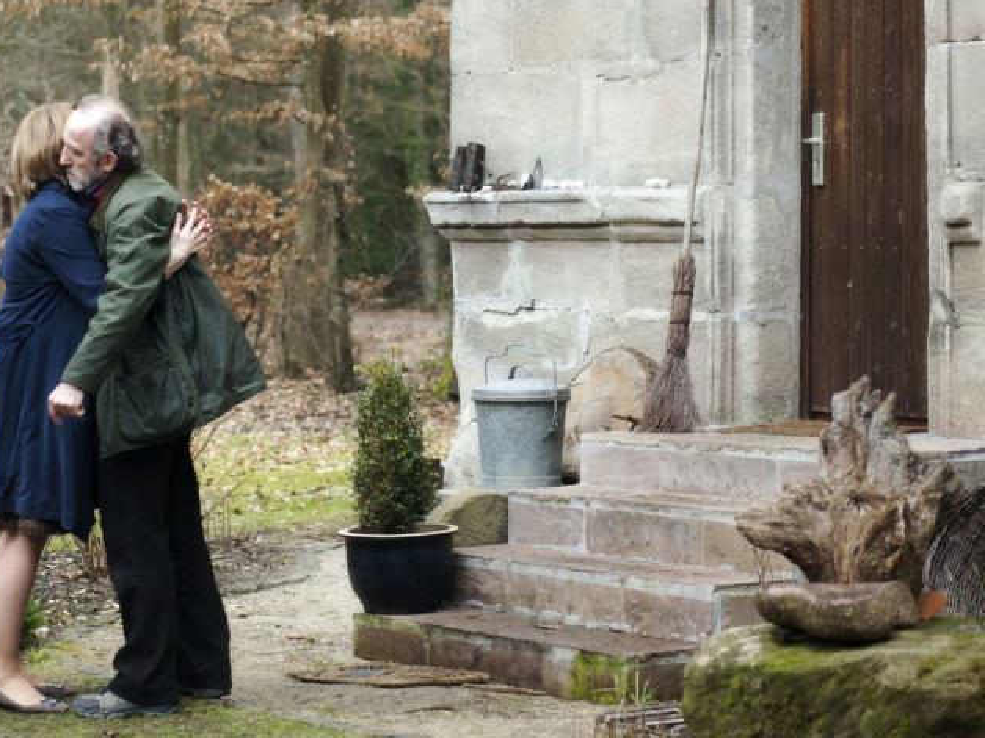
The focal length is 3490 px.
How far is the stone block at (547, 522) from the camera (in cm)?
1248.7
